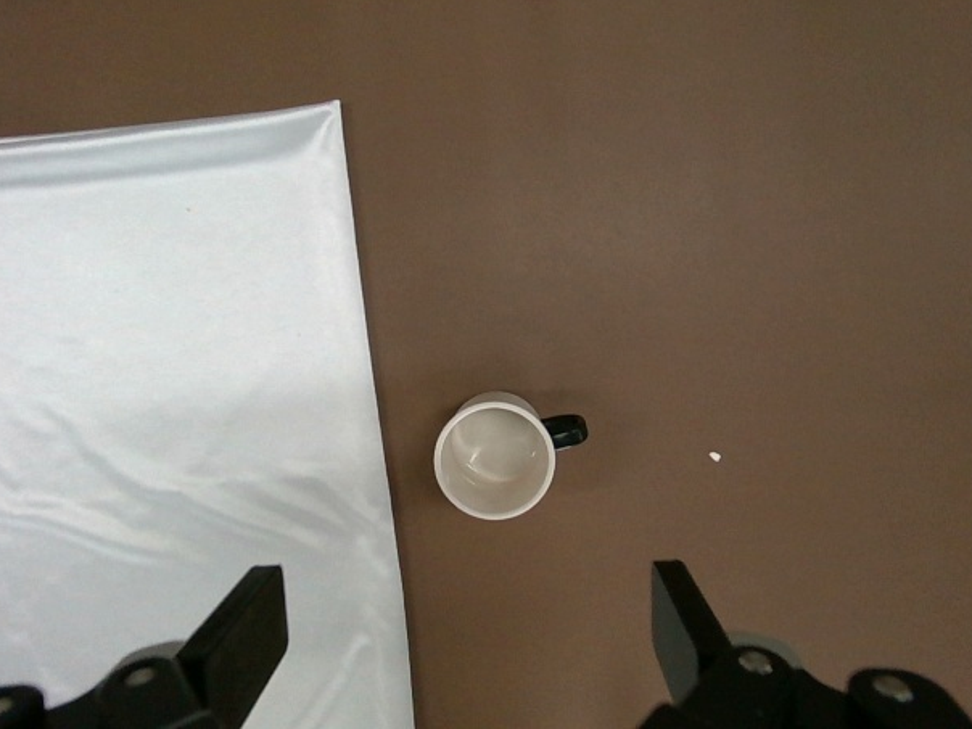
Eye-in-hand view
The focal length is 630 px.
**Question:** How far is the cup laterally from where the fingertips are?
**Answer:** right 0.3 cm

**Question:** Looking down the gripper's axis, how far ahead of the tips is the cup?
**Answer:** 40.3 cm

